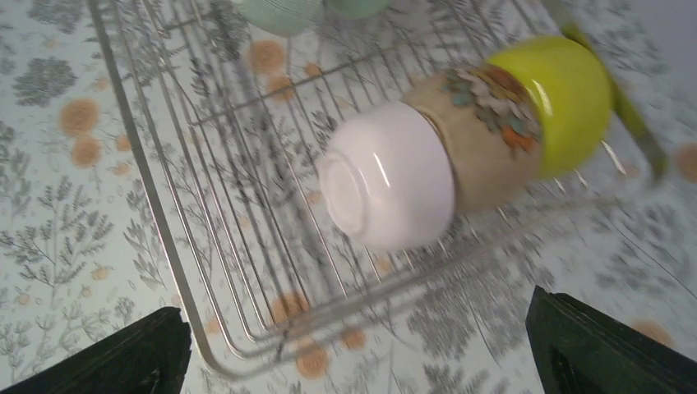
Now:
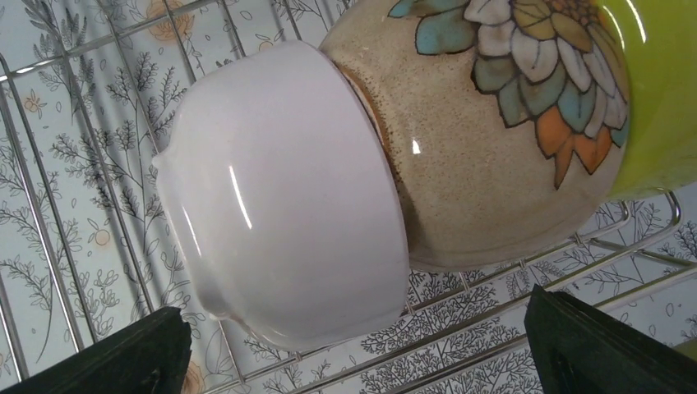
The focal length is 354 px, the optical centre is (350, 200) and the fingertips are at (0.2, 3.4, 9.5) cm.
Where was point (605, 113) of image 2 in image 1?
[529, 128]
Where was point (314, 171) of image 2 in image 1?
[415, 156]
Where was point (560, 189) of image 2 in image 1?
[515, 160]
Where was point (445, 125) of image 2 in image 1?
[467, 133]
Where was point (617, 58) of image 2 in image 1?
[533, 106]
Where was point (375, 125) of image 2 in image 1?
[438, 134]
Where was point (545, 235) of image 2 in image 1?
[512, 184]
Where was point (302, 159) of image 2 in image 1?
[410, 151]
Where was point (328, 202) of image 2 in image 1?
[422, 169]
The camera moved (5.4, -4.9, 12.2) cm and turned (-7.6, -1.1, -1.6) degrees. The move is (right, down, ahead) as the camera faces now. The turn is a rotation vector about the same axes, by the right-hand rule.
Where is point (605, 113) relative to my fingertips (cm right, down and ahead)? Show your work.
In image 1: (529, 128)
Lens distortion: small
With the camera's turn undone = (529, 128) rotated by (7.6, 1.1, 1.6) degrees = (547, 82)
Disparity in x = 547 - 605 = -58 px
Pixels from centre = 547 - 350 = 197 px
Depth = (focal length × move right - pixels from centre × move ahead) / disparity = (354 × 5.4 - 197 × 12.2) / (-58) = (1911.6 - 2403.4) / (-58) = -491.8 / (-58) = 8.5 cm
Right of the camera = (x - centre x) × depth / focal length = (605 - 350) × 8.5 / 354 = 6.1 cm
Down from the camera = (y - centre y) × depth / focal length = (113 - 200) × 8.5 / 354 = -2.1 cm
From the fingertips = (right, down, depth) - fingertips = (6.1, -2.1, 8.5) - (0.2, 3.4, 9.5) = (5.9, -5.5, -1.0) cm
If I closed now, would that point be between the fingertips? no
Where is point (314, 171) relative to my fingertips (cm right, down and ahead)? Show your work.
In image 1: (415, 156)
Lens distortion: small
With the camera's turn undone = (415, 156) rotated by (7.6, 1.1, 1.6) degrees = (426, 109)
Disparity in x = 426 - 314 = 112 px
Pixels from centre = 426 - 350 = 76 px
Depth = (focal length × move right - pixels from centre × move ahead) / disparity = (354 × 5.4 - 76 × 12.2) / 112 = (1911.6 - 927.2) / 112 = 984.4 / 112 = 8.8 cm
Right of the camera = (x - centre x) × depth / focal length = (314 - 350) × 8.8 / 354 = -0.9 cm
Down from the camera = (y - centre y) × depth / focal length = (171 - 200) × 8.8 / 354 = -0.7 cm
From the fingertips = (right, down, depth) - fingertips = (-0.9, -0.7, 8.8) - (0.2, 3.4, 9.5) = (-1.1, -4.1, -0.7) cm
If I closed now, would that point be between the fingertips? no
